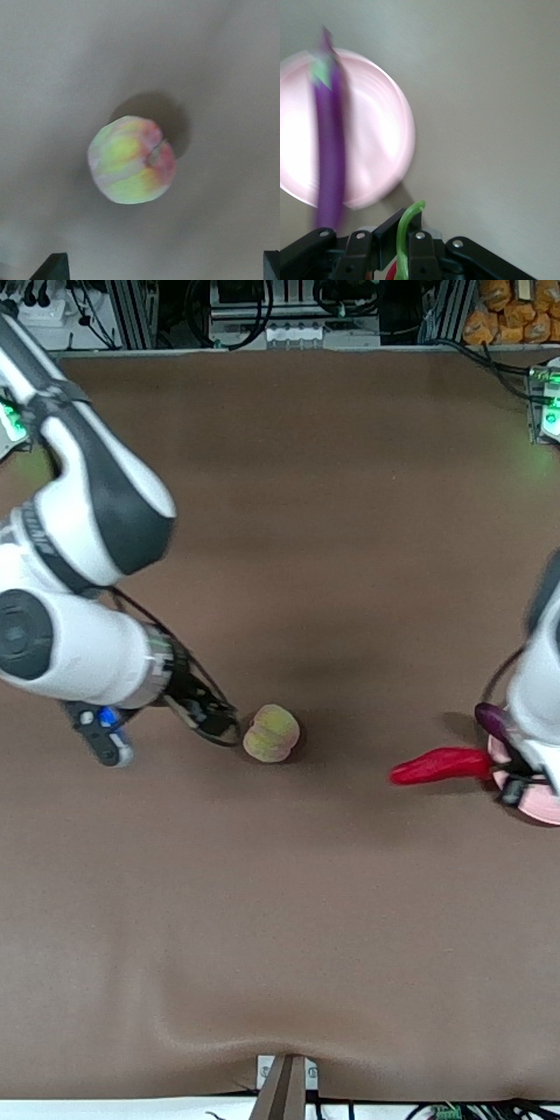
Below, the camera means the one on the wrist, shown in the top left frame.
Question: To line the hand up with the fruit at (x=132, y=159), how far left or right, and how far up or down? I need it in millimeters. A rough figure will do.
Answer: 32 to the left, then 32 up

Question: Tell me whether the jaws would still fall short of the fruit at (x=132, y=159) once pushed 220 millimetres along their axis. (Y/N)
Answer: N

